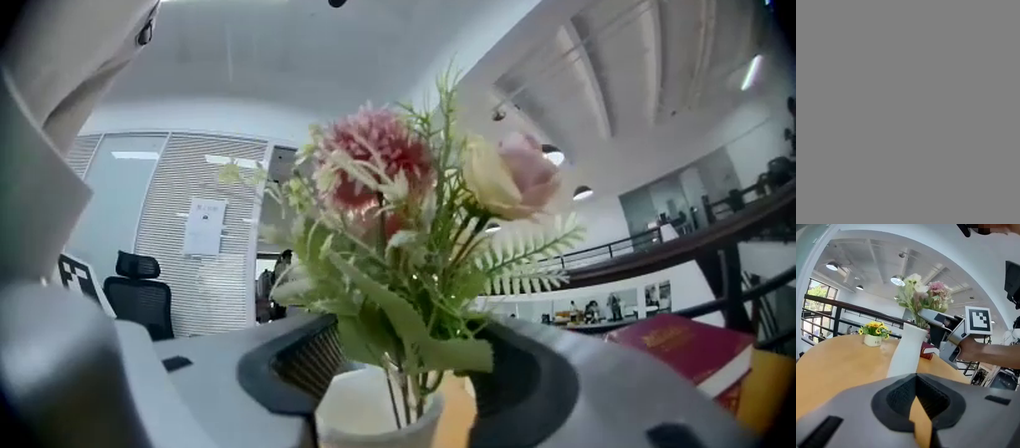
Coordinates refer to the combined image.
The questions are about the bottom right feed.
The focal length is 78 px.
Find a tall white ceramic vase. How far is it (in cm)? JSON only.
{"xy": [903, 351], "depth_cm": 21.5}
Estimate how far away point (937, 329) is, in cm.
21.9
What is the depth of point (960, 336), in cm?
16.4
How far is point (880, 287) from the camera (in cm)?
464.6
